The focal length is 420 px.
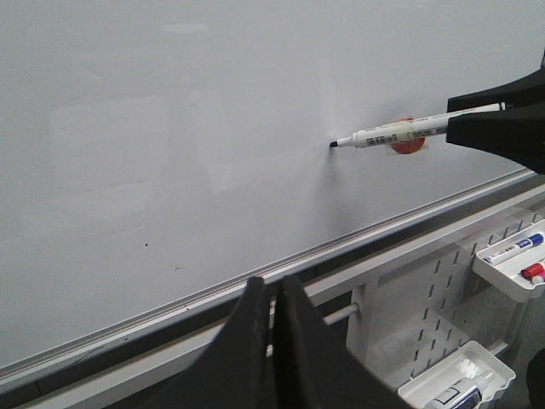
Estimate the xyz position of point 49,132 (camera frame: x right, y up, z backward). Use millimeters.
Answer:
(-125, 31, -236)

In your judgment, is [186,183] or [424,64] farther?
[424,64]

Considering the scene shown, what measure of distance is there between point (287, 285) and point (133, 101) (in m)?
0.189

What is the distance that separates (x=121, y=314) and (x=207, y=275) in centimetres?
6.9

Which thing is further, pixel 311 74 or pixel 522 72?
pixel 522 72

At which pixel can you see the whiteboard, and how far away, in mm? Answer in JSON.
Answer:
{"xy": [170, 128], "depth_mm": 272}

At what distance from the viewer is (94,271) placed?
0.283m

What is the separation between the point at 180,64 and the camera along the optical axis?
0.260m

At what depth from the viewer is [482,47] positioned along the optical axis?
415 mm

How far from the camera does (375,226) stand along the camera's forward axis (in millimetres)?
435

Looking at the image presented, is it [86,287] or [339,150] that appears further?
[339,150]

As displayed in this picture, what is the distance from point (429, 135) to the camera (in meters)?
0.306

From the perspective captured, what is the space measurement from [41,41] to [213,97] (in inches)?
4.01

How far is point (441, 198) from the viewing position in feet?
1.595

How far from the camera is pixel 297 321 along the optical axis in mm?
87

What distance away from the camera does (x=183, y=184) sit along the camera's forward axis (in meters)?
0.294

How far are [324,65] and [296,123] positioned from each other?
4.9 centimetres

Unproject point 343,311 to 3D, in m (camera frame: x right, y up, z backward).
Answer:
(0.079, -0.139, -0.471)
